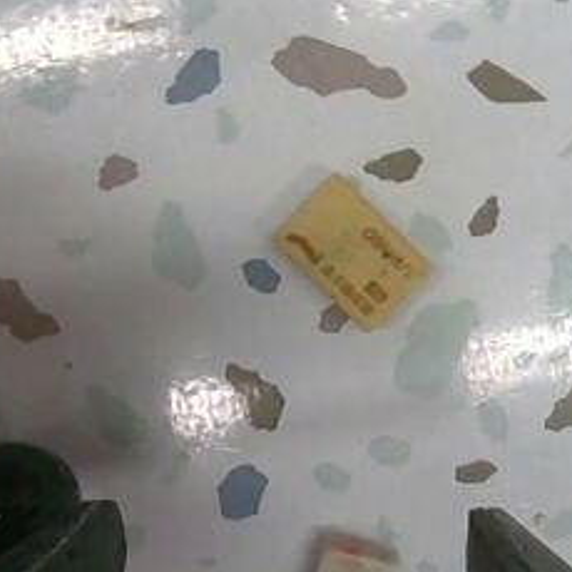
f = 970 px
How wide is the tan rectangular eraser at [339, 237] from the gripper's point of view?
Answer: 2.1 cm
What distance is the tan rectangular eraser at [339, 237] from the camera at?
Answer: 22.3 cm
Need to know how long the tan rectangular eraser at [339, 237] is before moving on.
Answer: 3.2 cm
